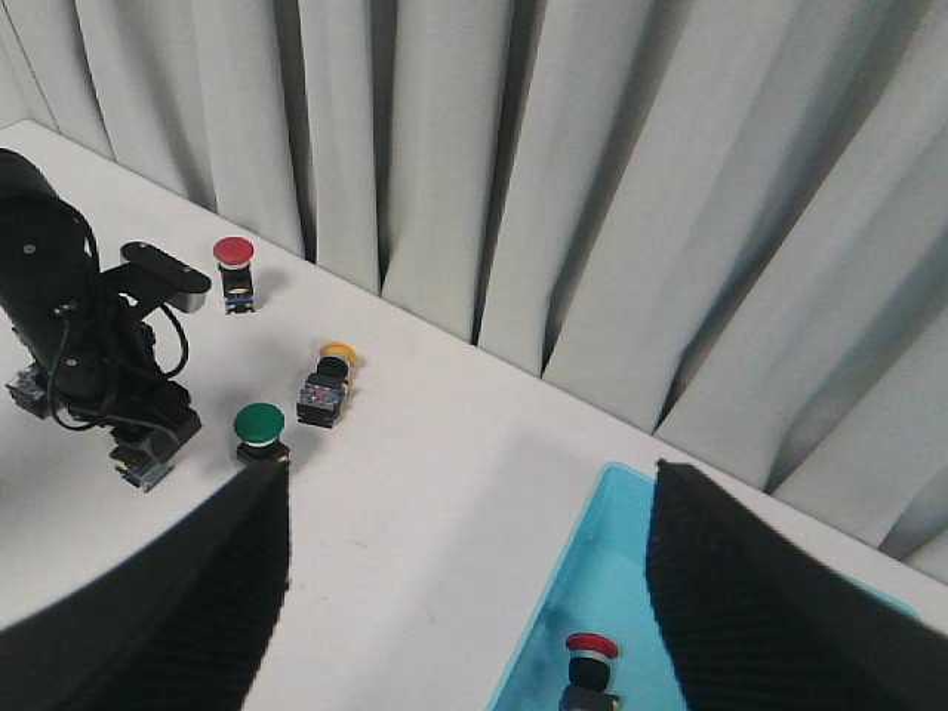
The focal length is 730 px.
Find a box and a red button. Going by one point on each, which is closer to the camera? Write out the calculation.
Box: at (622, 569), depth ~ 61.3 cm
Red button: at (233, 255), depth ~ 71.7 cm
Depths: 61.3 < 71.7
Answer: box
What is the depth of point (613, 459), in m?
0.706
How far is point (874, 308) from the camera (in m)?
0.542
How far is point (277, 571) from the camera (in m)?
0.107
